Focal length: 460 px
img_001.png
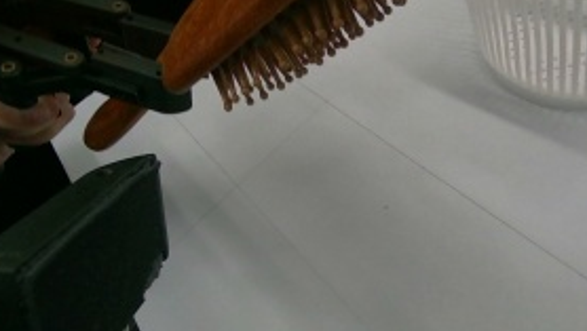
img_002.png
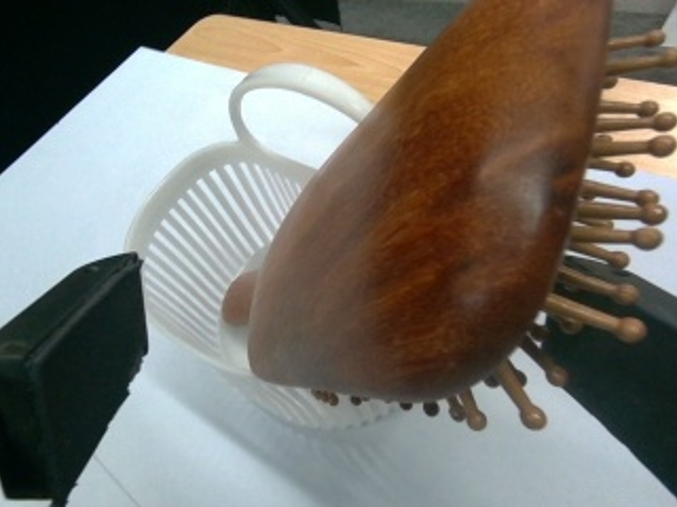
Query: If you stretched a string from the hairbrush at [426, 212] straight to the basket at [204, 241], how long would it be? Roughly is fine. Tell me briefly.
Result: Straight line: 20 cm.
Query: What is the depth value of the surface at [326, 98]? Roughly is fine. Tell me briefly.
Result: Maybe 16 cm.
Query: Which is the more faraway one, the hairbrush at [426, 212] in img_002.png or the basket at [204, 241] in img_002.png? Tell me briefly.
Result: It's the basket.
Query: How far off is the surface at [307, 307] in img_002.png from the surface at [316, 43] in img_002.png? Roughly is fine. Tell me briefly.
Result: My estimate is 42 cm.
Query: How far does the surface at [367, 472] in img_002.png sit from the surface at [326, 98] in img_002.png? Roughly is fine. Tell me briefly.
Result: 17 cm
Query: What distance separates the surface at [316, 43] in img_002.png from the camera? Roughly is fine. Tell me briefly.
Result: I'd say 45 cm.
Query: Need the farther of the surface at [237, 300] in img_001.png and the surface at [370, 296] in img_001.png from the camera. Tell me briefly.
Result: The surface at [237, 300] in img_001.png, I'd say.
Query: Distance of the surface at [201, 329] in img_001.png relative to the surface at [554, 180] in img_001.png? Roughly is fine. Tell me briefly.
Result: approx 23 cm
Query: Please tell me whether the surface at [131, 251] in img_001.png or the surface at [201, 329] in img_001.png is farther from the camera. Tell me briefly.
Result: The surface at [201, 329] in img_001.png is farther.
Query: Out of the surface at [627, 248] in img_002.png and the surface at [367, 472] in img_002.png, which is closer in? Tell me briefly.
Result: The surface at [367, 472] in img_002.png.
